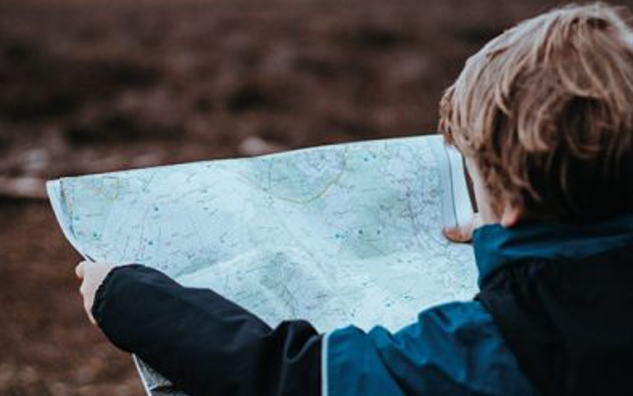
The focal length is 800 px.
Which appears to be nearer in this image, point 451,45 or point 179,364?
point 179,364

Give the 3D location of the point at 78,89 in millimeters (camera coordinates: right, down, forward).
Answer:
(-3638, -1663, 12356)

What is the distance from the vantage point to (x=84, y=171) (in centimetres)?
844

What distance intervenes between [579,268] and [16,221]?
6628 mm

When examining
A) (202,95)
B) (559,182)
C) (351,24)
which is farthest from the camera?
(351,24)

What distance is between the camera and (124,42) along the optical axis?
16905mm

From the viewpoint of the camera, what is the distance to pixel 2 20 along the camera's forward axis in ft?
68.5

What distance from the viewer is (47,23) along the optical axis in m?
20.3

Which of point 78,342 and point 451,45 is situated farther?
point 451,45

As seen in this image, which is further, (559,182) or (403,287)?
(403,287)

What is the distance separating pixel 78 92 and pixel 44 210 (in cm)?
528

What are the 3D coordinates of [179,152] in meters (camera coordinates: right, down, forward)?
(-1.63, -0.55, 9.60)

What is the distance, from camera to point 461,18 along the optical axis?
2032 centimetres

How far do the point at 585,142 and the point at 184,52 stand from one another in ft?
50.4

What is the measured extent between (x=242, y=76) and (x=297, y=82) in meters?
0.91

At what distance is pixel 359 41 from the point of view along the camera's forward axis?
17.2 meters

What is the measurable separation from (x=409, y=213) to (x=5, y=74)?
13110mm

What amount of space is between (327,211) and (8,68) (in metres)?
13.4

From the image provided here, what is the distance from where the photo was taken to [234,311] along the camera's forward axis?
129 cm

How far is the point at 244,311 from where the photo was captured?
1.30m

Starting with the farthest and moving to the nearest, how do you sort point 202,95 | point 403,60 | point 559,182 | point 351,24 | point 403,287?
point 351,24 → point 403,60 → point 202,95 → point 403,287 → point 559,182

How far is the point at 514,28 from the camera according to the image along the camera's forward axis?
1.25m

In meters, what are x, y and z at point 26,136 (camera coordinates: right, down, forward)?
(-3.67, -0.79, 10.29)
